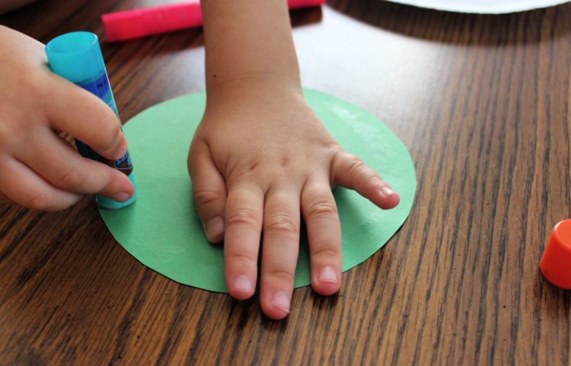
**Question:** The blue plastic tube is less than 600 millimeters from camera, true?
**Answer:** Yep.

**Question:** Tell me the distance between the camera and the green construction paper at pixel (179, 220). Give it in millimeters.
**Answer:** 388 millimeters.

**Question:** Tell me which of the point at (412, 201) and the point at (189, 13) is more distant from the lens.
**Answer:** The point at (189, 13).

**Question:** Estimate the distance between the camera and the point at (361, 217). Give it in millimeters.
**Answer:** 388 millimeters.

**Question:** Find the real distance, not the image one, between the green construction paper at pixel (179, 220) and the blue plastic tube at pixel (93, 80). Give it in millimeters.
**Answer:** 82 millimeters.

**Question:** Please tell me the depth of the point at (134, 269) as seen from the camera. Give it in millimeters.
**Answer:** 364 millimeters.

